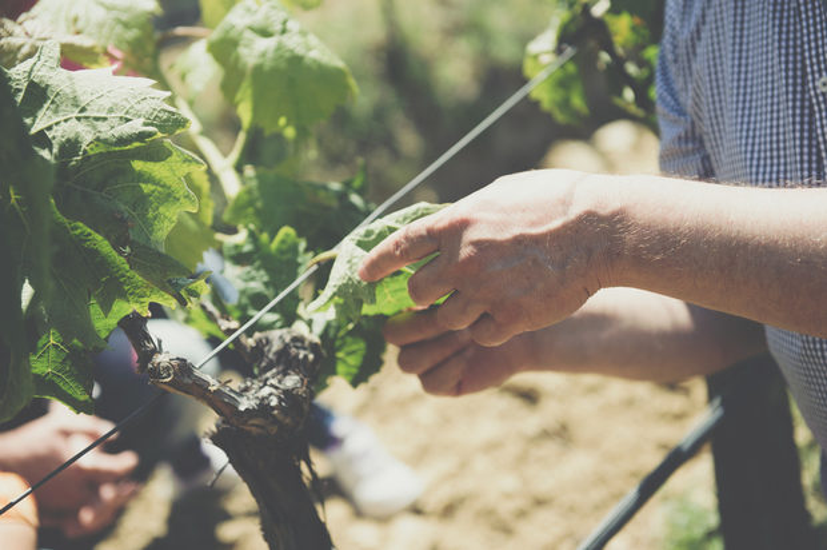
Q: Any idea how wide the white sneaker at (370, 471) is?
(a) 0.15 m
(b) 0.10 m
(c) 0.23 m
A: b
Q: Depth reading at the white sneaker at (370, 471)?
(a) 1.13 m
(b) 1.82 m
A: b
Q: How wide is the green leaf at (88, 107) from the gripper's point of view?
(a) 0.25 m
(b) 0.11 m
(c) 0.36 m
(d) 0.17 m
A: b
